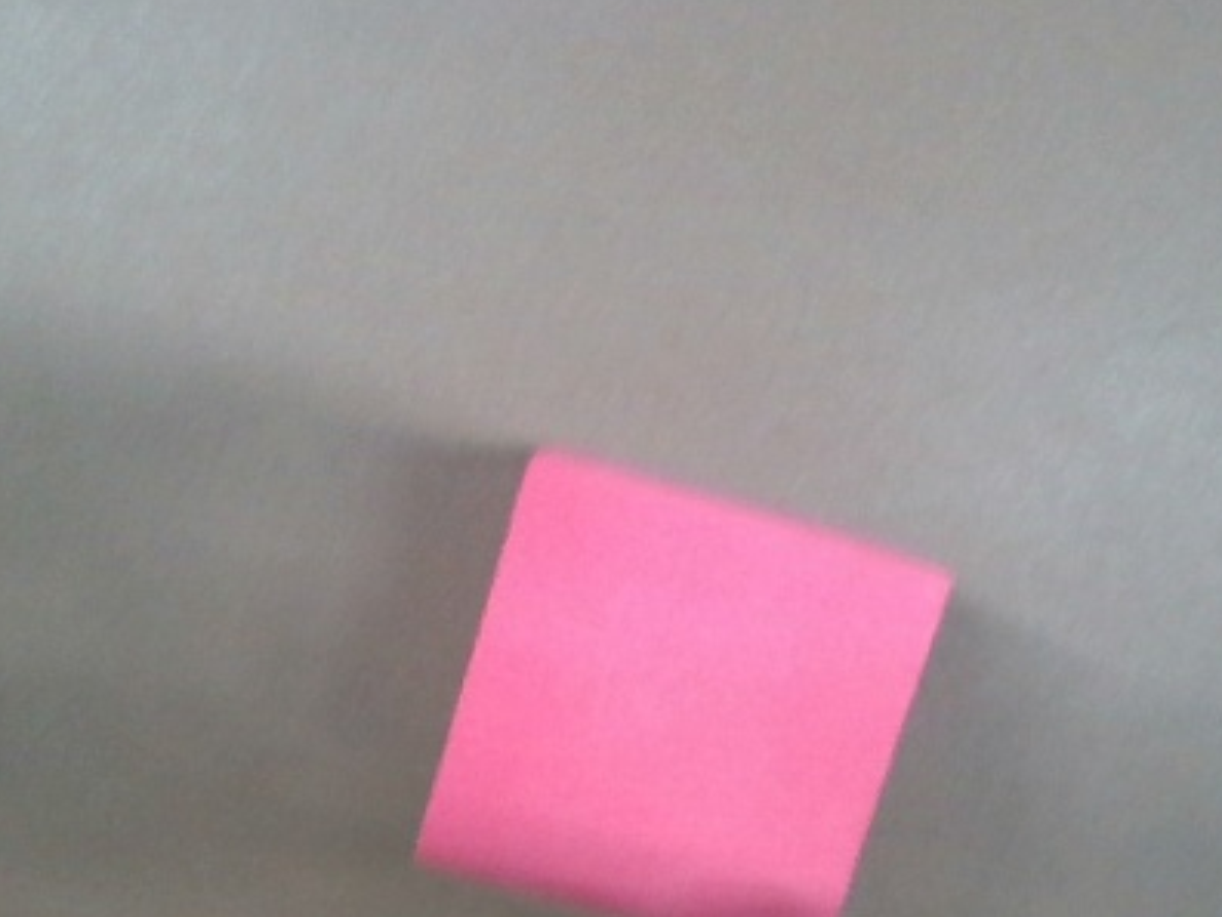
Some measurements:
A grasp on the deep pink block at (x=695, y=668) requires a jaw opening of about 58 millimeters.
